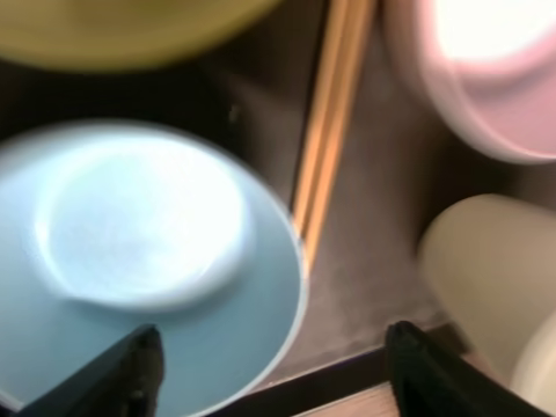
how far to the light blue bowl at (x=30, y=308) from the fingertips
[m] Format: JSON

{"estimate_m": 0.111}

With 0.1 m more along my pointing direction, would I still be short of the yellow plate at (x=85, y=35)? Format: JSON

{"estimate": false}

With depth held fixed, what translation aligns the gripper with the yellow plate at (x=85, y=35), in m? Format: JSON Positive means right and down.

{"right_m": -0.065, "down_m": -0.069}

